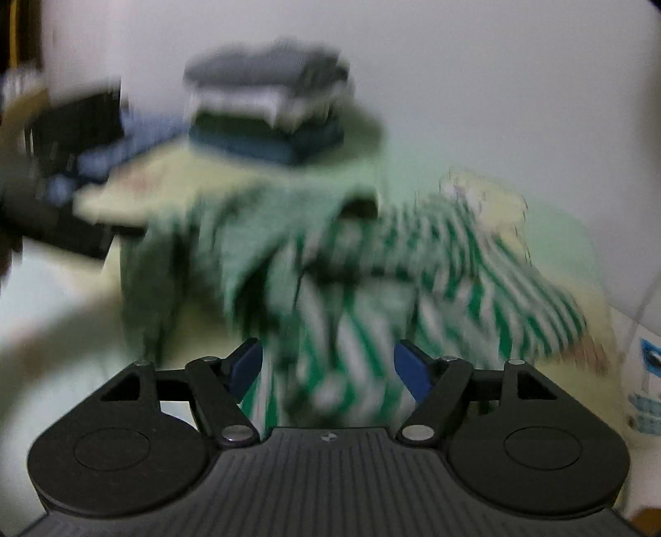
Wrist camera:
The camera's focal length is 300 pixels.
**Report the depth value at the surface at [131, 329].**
21.1 cm.

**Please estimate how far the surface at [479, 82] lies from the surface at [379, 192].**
~27.5 cm

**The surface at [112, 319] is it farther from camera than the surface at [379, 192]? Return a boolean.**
false

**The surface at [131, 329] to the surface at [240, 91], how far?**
Just about 34.5 cm.

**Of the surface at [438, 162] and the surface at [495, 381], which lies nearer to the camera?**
That would be the surface at [495, 381].

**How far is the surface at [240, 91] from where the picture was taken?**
That's 37.4 cm.

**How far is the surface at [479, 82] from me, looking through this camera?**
Roughly 40.2 cm from the viewpoint.

